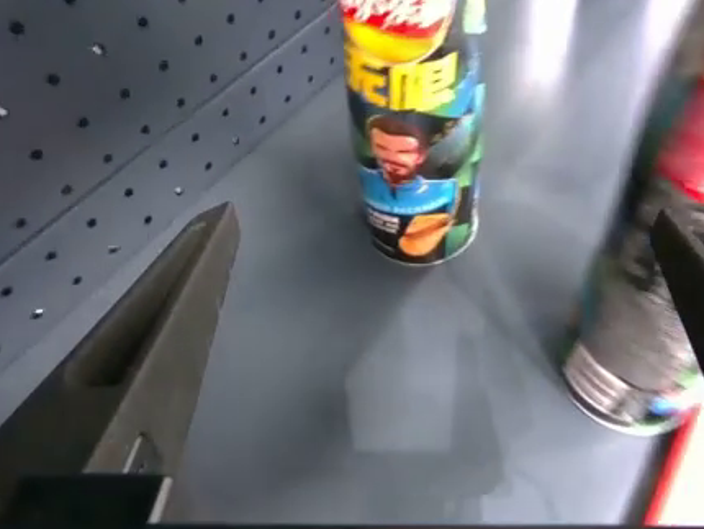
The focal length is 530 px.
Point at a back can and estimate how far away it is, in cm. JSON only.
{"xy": [413, 108], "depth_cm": 20.9}
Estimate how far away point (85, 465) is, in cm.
6.4
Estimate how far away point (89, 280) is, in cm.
29.0
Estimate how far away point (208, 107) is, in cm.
30.9
